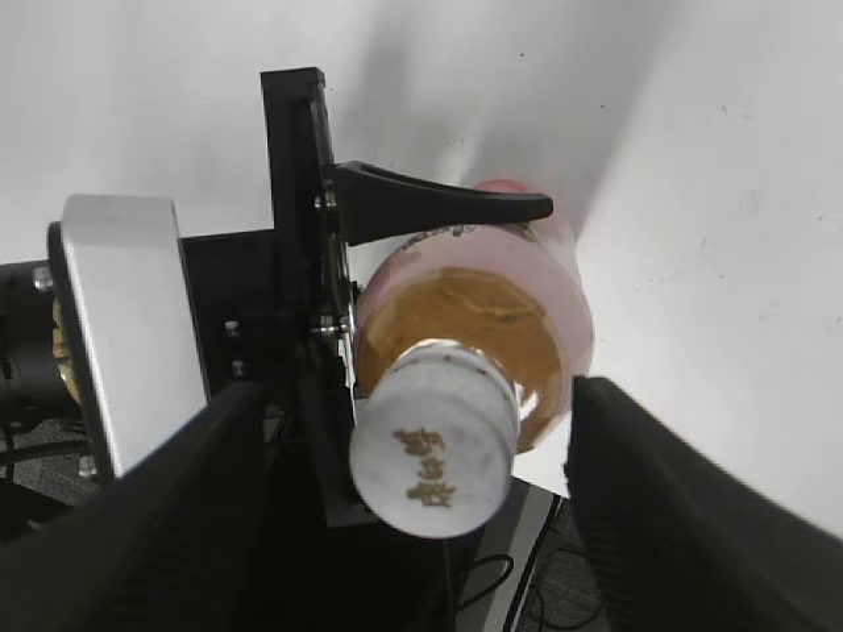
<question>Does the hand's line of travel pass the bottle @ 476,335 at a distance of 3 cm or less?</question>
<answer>yes</answer>
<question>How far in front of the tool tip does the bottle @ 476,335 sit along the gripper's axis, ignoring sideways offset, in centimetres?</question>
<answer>2.2</answer>
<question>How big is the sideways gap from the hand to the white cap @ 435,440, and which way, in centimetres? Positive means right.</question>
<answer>0.3</answer>
